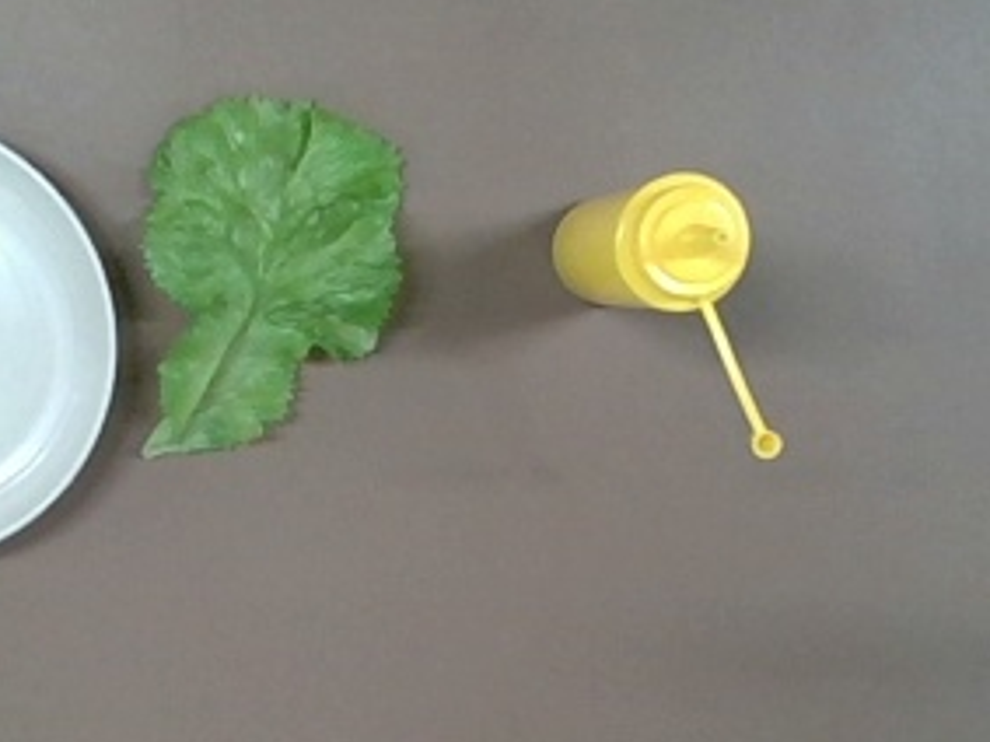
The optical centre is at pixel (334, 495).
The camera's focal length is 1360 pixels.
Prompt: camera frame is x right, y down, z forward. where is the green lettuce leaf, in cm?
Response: (-2.6, -13.2, 58.6)

